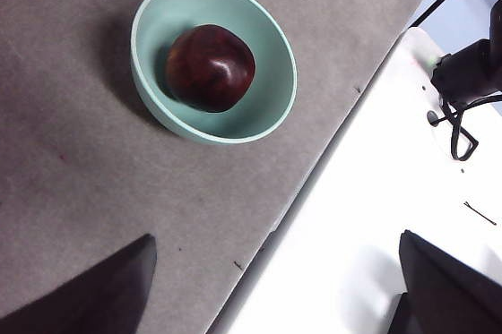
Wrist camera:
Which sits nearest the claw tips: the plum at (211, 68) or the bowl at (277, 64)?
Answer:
the plum
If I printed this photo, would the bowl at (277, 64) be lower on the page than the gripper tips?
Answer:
no
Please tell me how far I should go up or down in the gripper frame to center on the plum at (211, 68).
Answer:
up 0.024 m
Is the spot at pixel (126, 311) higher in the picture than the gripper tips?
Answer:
no
